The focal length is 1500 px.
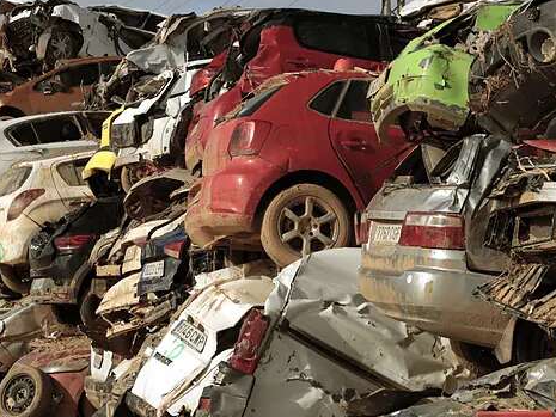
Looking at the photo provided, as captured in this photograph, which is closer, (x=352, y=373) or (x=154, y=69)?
(x=352, y=373)

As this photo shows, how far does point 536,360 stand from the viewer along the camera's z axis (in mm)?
9402

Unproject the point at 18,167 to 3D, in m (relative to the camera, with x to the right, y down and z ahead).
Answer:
(-3.97, -0.62, 23.41)

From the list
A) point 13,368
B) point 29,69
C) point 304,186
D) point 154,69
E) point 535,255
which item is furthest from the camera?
point 29,69

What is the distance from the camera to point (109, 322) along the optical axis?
1489cm

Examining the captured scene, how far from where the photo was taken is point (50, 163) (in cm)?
2171

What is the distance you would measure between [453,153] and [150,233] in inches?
247

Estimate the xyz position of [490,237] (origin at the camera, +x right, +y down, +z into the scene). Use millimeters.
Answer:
(1316, 176, 9218)

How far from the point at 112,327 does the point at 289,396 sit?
4448 mm

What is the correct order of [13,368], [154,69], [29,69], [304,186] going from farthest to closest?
[29,69] → [154,69] → [13,368] → [304,186]

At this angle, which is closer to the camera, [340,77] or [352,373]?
[352,373]

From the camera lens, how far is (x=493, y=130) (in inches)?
437

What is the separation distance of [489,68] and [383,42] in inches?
255

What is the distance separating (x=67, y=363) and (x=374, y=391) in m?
7.13

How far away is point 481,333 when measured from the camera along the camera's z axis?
956cm

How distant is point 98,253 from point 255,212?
181 inches

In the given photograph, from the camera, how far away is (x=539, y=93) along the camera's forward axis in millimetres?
10448

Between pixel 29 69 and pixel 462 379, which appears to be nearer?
pixel 462 379

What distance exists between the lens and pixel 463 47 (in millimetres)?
11887

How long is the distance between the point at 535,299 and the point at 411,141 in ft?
14.6

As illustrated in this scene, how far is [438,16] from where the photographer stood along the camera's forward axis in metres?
17.8

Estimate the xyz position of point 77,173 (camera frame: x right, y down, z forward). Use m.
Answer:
(-2.85, -0.49, 21.62)

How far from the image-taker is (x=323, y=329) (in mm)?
10386
